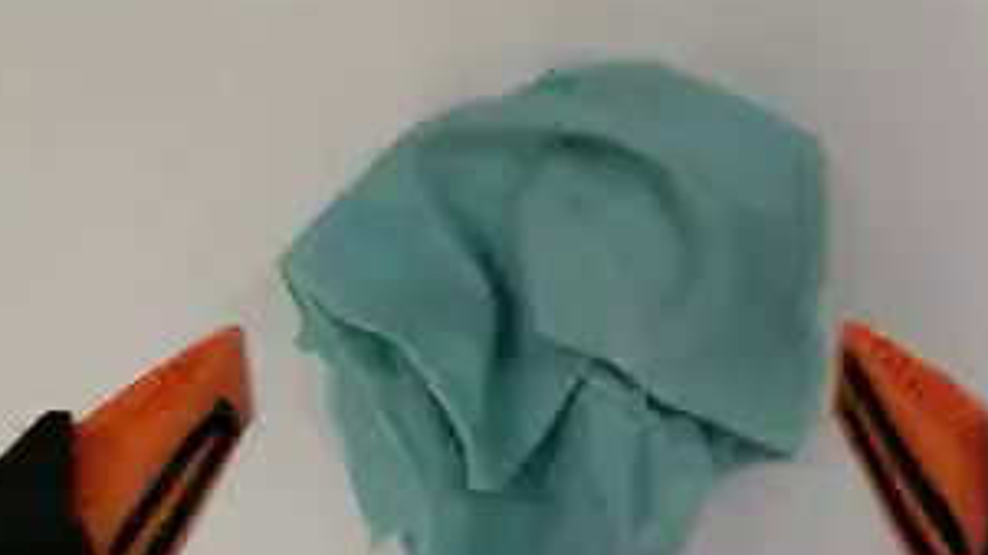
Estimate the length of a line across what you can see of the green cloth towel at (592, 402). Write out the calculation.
True size ≈ 18.3 cm
Opposite edges: (355, 493), (816, 318)
Apparent size = √((816 - 355)² + (493 - 318)²) = 493 px
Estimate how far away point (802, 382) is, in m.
0.284
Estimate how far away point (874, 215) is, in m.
0.297
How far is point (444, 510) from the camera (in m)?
0.268
